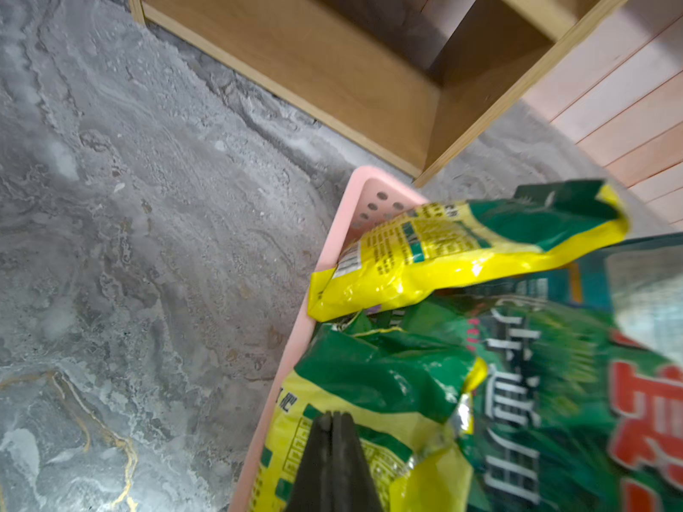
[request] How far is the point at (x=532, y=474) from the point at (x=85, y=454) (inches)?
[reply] 9.3
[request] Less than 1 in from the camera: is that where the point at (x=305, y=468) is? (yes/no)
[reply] no
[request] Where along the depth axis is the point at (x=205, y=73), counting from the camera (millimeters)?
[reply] 273
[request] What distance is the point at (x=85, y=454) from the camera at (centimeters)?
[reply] 16.6
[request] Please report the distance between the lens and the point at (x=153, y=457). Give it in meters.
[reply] 0.177
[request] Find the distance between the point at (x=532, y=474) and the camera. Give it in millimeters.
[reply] 104
